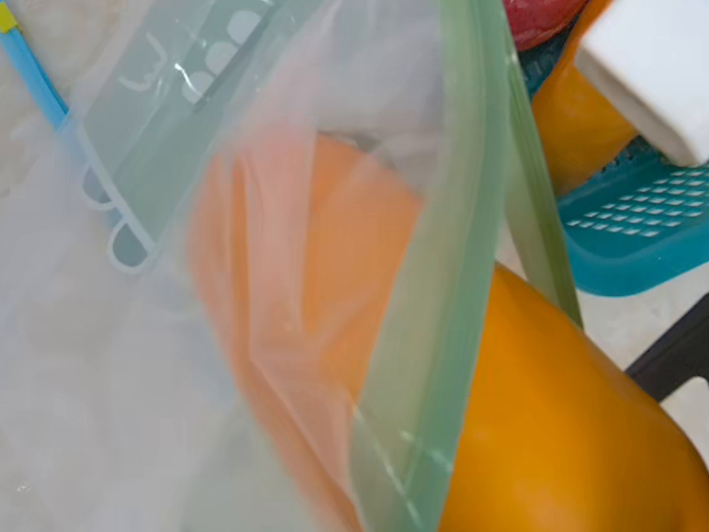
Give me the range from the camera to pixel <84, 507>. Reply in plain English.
31.2 cm, roughly.

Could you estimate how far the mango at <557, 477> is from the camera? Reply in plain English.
Depth: 9.4 cm.

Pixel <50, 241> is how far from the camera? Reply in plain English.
Close to 32.2 cm.

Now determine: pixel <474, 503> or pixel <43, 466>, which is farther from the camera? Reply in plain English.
Pixel <43, 466> is more distant.

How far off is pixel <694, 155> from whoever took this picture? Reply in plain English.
That's 9.6 cm.

